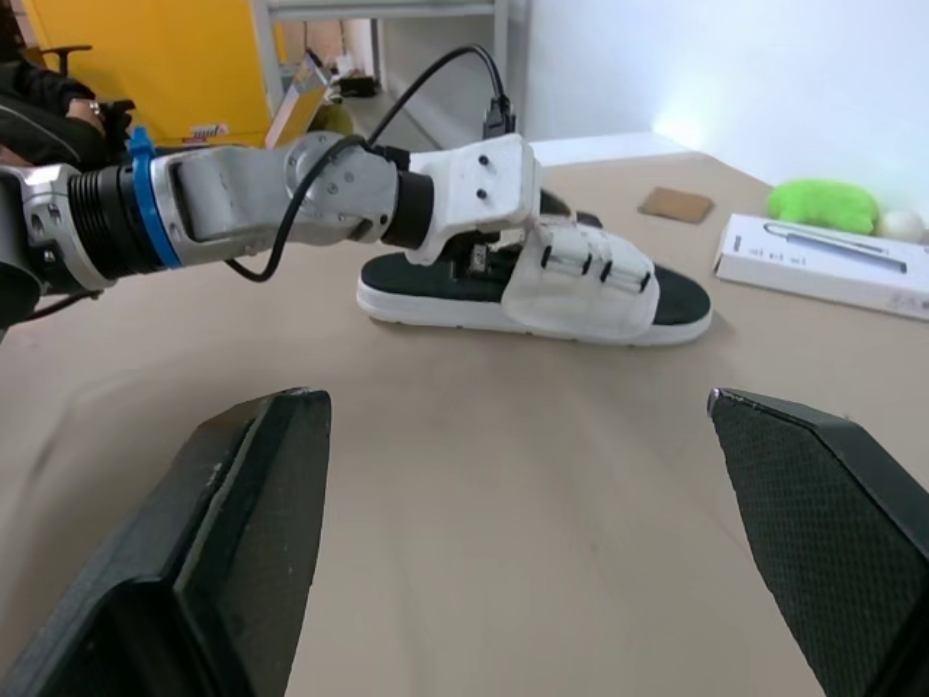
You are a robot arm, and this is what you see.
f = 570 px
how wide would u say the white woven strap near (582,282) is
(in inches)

Around 3.9 in across.

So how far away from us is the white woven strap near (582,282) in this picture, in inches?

About 14.5 in from the camera.

